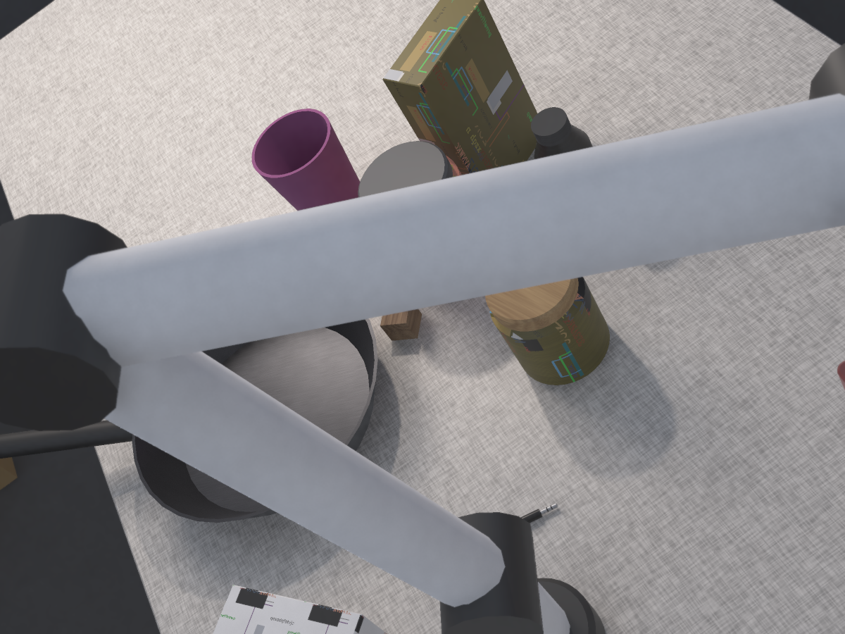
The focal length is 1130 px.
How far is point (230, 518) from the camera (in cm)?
90.2
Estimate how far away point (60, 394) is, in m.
0.44
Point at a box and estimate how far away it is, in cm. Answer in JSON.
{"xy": [464, 89], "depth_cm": 94.7}
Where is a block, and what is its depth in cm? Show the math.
Pixel: (402, 325)
Edges: (381, 327), (419, 323)
Size in pixels = √((419 - 381)² + (327 - 323)²) = 38 px
Real size ≈ 3.4 cm
Depth = focal length × real size / size in pixels = 1130 × 3.4 / 38 = 101.1 cm
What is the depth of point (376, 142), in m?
1.15
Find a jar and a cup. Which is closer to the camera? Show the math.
Jar: pixel (552, 330), depth ≈ 83.6 cm
Cup: pixel (297, 150), depth ≈ 106.9 cm
Compare the depths: 83.6 < 106.9
Closer to the camera: jar
